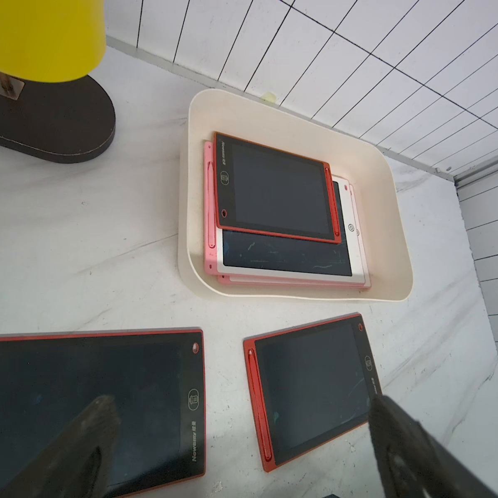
the red tablet at (310, 365) depth from viewpoint - 39 cm
the red tablet at (310, 365) L/R - right
